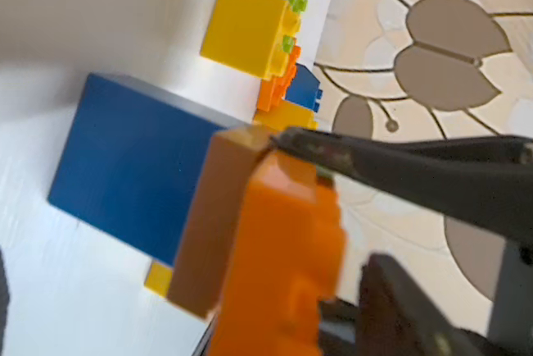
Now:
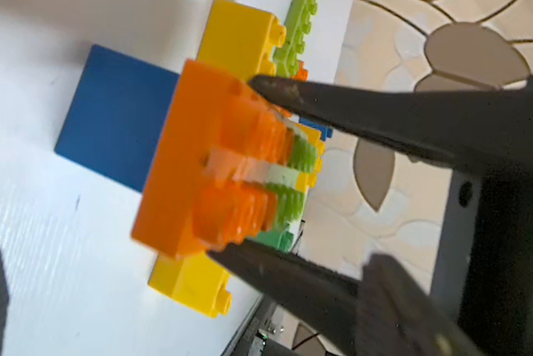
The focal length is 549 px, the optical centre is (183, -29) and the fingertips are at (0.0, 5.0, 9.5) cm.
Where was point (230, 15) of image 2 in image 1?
[238, 2]
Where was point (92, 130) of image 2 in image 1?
[91, 188]
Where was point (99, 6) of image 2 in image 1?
[97, 14]
